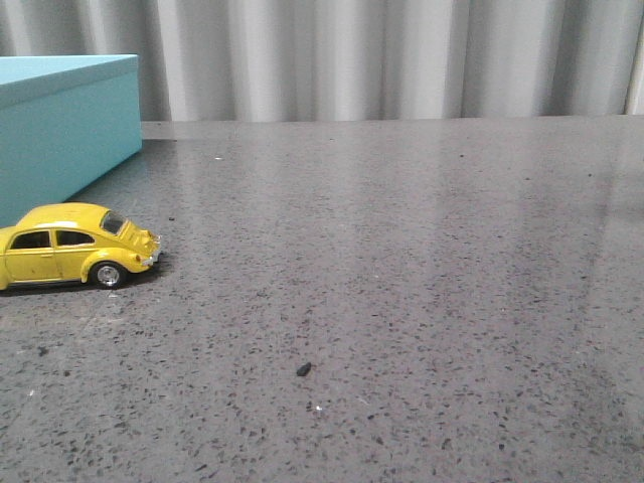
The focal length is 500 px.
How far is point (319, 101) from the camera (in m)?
0.792
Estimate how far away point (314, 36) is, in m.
0.758
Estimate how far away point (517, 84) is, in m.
0.711
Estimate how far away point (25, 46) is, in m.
0.693
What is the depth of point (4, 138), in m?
0.324
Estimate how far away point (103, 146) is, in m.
0.472
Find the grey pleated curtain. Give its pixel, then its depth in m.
(199, 59), 0.718 m
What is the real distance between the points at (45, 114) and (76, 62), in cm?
20.5
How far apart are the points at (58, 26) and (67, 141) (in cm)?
43.3
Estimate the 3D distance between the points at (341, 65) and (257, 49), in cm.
11.9
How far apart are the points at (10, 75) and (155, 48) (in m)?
0.284
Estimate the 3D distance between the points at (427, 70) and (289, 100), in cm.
20.6
